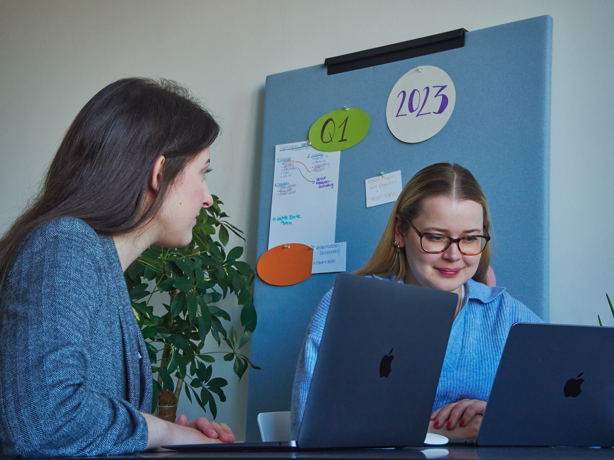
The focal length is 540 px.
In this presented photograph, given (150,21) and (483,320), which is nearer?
(483,320)

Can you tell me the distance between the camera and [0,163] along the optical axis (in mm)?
2811

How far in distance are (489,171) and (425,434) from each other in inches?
40.5

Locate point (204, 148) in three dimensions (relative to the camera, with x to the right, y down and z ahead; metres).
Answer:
(-0.22, -0.18, 1.17)

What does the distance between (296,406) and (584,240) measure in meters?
1.01

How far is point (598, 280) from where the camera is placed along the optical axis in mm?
1590

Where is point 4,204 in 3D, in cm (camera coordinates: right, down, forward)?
(-156, -13, 276)

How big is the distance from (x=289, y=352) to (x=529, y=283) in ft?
2.83

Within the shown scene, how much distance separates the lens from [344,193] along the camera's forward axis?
194 centimetres

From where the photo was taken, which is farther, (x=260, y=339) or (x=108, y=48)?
(x=108, y=48)

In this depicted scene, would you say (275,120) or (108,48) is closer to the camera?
(275,120)

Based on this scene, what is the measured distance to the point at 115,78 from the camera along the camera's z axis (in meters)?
2.60

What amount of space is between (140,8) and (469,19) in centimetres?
161

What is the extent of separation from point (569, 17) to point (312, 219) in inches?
42.0

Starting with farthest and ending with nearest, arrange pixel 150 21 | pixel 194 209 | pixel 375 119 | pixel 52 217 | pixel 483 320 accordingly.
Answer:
pixel 150 21 > pixel 375 119 > pixel 483 320 > pixel 194 209 > pixel 52 217

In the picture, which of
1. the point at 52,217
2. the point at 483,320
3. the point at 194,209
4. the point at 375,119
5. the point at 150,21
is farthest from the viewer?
the point at 150,21

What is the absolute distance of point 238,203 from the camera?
227 cm

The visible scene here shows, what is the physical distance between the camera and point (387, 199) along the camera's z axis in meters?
1.85

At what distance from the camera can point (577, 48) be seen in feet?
5.50

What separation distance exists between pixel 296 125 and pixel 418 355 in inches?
55.5

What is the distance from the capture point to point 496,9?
1.79 meters

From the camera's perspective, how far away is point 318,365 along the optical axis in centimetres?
73

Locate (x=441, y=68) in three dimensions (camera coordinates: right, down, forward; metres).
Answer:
(0.45, -0.54, 1.80)
